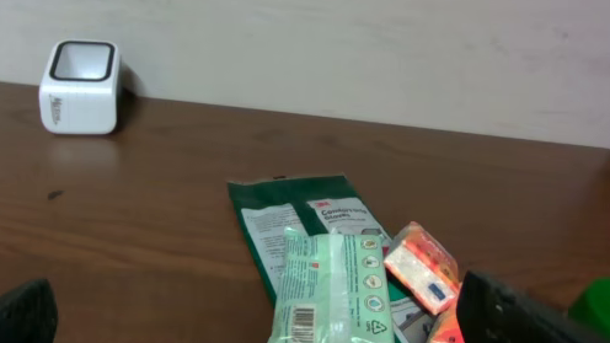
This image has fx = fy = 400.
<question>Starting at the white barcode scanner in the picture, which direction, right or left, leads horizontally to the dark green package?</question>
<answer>right</answer>
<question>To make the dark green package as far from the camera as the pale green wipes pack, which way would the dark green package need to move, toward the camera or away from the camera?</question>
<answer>toward the camera</answer>
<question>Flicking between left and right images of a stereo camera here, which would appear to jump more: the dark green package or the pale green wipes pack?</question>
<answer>the pale green wipes pack</answer>
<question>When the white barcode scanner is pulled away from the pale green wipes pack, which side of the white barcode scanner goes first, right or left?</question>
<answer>left</answer>
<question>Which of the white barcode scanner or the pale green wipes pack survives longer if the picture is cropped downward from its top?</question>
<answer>the pale green wipes pack</answer>
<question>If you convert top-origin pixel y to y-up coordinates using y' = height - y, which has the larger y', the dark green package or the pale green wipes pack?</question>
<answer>the dark green package</answer>
